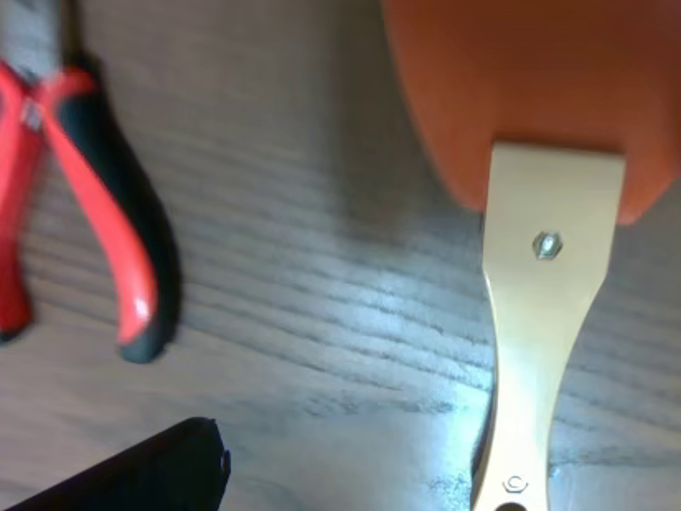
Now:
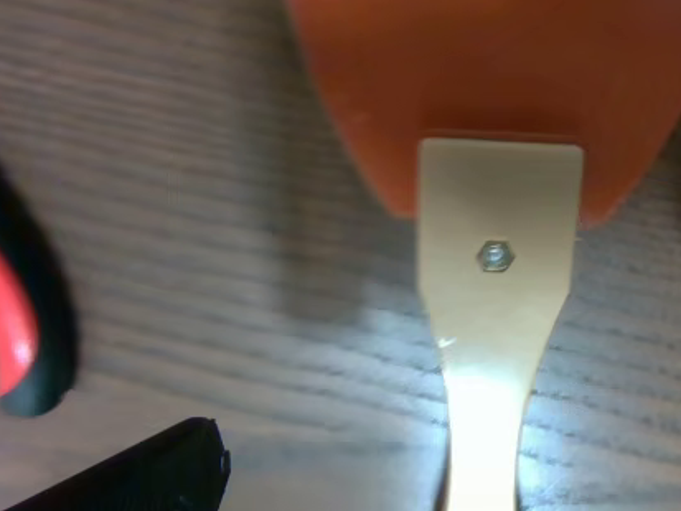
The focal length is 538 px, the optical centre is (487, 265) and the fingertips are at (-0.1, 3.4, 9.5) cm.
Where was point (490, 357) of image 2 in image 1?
[535, 334]
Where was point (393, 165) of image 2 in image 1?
[467, 165]
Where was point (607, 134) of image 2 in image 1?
[645, 145]
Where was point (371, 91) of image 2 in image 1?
[454, 103]
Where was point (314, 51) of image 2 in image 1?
[406, 56]
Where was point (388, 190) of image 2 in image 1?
[460, 185]
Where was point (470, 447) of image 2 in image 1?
[512, 411]
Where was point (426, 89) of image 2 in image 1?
[499, 104]
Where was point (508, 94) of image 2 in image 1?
[566, 111]
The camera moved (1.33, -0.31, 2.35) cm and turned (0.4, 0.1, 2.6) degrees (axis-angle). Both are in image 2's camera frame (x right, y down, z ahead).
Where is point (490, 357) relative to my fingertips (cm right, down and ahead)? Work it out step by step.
Same point in image 1: (535, 334)
Lens distortion: small
With the camera's turn undone = (535, 334) rotated by (-0.4, -0.1, -2.6) degrees = (537, 336)
Shift in x = 537 - 490 = 47 px
Pixels from centre = 537 - 487 = 50 px
Depth = (focal length * move right - pixels from centre * move ahead) / shift = (538 * 1.33 - 50 * 2.35) / 47 = (715.54 - 117.5) / 47 = 598.04 / 47 = 12.7 cm
Right of the camera = (x - centre x) * depth / focal length = (490 - 487) * 12.7 / 538 = 0.1 cm
Down from the camera = (y - centre y) * depth / focal length = (357 - 265) * 12.7 / 538 = 2.2 cm
Offset = (right, down, depth) - fingertips = (0.1, 2.2, 12.7) - (-0.1, 3.4, 9.5) = (0.2, -1.2, 3.2) cm
If I closed now, would that point be between the fingertips? no
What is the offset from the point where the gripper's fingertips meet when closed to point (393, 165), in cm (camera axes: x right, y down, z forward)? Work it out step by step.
Same point in image 1: (467, 165)
Lens distortion: small
With the camera's turn undone = (467, 165) rotated by (-0.4, -0.1, -2.6) degrees = (462, 170)
Shift in x = 462 - 393 = 69 px
Pixels from centre = 462 - 487 = -25 px
Depth = (focal length * move right - pixels from centre * move ahead) / shift = (538 * 1.33 - (-25) * 2.35) / 69 = (715.54 - (-58.75)) / 69 = 774.29 / 69 = 11.2 cm
Right of the camera = (x - centre x) * depth / focal length = (393 - 487) * 11.2 / 538 = -2.0 cm
Down from the camera = (y - centre y) * depth / focal length = (165 - 265) * 11.2 / 538 = -2.1 cm
Offset = (right, down, depth) - fingertips = (-2.0, -2.1, 11.2) - (-0.1, 3.4, 9.5) = (-1.9, -5.5, 1.7) cm
If I closed now, would that point be between the fingertips? no
